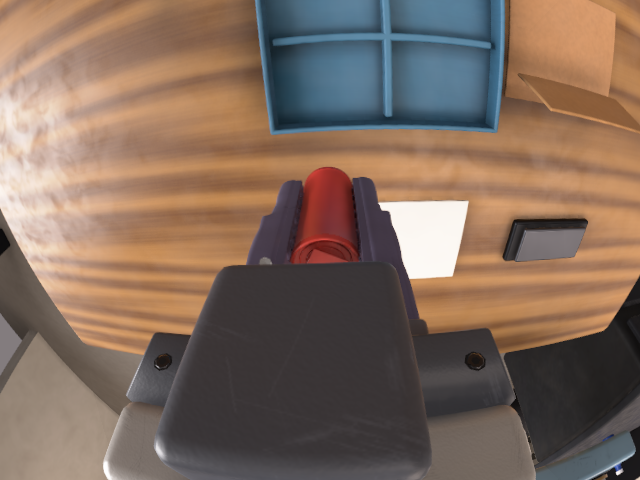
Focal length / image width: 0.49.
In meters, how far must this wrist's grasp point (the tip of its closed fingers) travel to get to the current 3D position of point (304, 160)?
0.117

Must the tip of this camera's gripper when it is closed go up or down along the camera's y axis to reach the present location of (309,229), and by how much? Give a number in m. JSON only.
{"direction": "down", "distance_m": 0.022}

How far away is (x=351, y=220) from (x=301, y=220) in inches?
0.83

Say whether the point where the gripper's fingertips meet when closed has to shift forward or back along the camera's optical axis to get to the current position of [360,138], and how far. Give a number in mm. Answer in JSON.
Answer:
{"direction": "forward", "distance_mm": 92}

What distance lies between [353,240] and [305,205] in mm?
33

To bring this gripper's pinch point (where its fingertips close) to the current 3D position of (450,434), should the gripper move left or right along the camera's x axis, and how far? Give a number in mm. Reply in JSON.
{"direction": "right", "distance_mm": 18}

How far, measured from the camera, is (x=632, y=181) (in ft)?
0.820

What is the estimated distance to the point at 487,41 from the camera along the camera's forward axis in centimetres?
18.4

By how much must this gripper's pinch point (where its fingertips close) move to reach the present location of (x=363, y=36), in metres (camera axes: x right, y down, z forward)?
(0.026, -0.117, 0.017)

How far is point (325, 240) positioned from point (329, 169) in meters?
0.066

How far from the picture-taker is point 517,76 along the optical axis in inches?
8.24

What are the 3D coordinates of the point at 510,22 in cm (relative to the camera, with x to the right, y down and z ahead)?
(16.2, -18.4, 18.2)

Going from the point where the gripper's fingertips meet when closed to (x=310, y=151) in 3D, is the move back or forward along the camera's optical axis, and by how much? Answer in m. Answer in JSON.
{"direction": "forward", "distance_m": 0.101}

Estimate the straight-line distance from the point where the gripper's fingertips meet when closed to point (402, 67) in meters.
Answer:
0.126

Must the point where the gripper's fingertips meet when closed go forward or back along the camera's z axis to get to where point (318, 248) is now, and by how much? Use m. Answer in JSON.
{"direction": "back", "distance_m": 0.051}

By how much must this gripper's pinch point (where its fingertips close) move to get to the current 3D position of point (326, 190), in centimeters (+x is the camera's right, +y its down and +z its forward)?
(-0.1, 0.3, -2.4)

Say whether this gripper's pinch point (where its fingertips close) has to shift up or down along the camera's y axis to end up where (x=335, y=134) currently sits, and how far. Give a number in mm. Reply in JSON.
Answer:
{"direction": "up", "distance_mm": 65}

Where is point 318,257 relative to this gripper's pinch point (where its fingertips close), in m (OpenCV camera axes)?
(-0.005, 0.032, -0.051)

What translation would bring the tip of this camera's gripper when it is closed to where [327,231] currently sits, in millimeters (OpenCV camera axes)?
(-2, 23, -53)

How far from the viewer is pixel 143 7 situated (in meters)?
0.187
